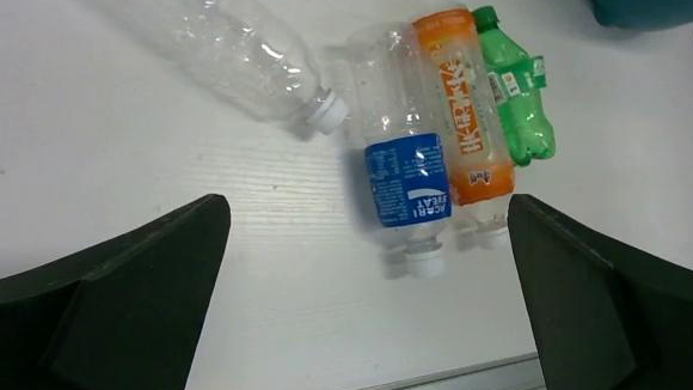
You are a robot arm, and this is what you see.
The 3D distance between the orange bottle at (482, 170) and the green bottle at (516, 74) comes to 10.5cm.
The actual length of the blue-labelled bottle at (394, 119) is close to 22.6cm.
The breadth of the blue-labelled bottle at (394, 119) is about 6.0cm.
